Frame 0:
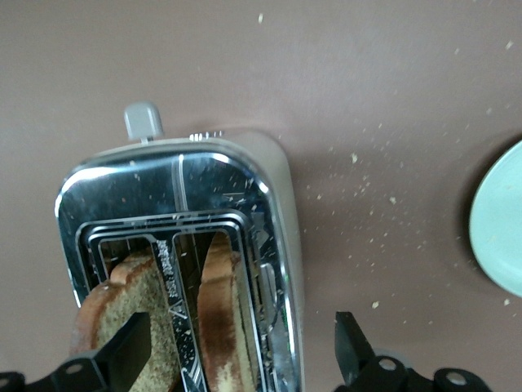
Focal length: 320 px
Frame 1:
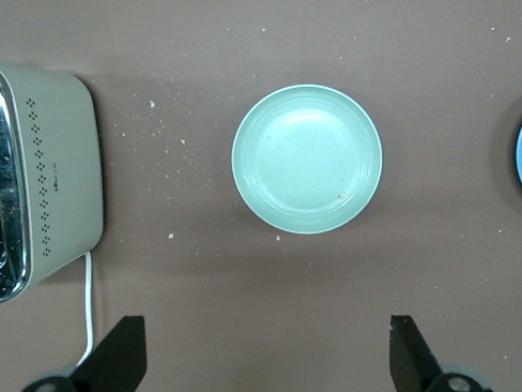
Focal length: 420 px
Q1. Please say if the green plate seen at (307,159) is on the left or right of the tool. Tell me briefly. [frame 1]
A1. Right, I think.

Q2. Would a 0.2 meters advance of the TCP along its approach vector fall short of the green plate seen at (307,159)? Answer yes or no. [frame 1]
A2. yes

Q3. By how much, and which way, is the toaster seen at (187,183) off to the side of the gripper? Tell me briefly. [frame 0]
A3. Something like 0.04 meters to the left.

